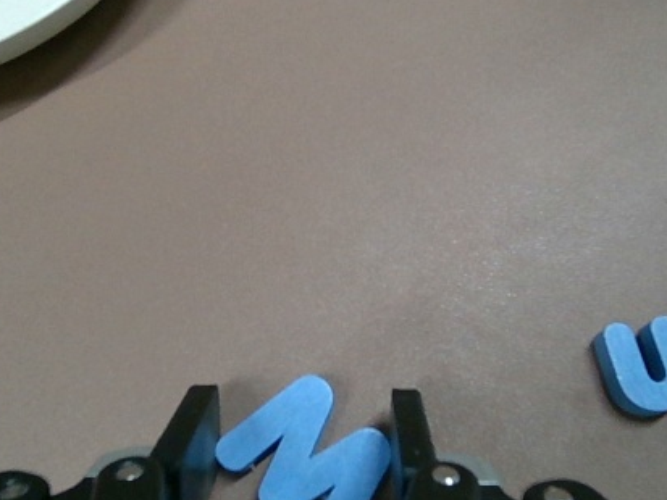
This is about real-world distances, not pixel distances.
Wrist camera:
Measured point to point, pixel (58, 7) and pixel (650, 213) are 18.8 cm apart.
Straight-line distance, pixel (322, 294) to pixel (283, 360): 2.1 cm.
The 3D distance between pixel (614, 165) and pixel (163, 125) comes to 14.4 cm.
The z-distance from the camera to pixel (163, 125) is 19.8 cm.
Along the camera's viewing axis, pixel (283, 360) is 17.0 cm out.
